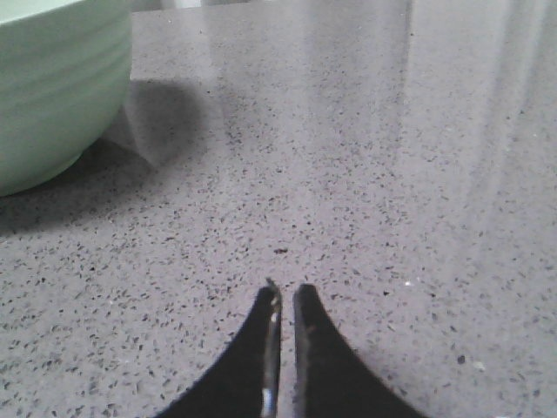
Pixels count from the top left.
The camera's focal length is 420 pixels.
Measured at the fingertips, my distance to the bowl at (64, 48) is 16 centimetres.
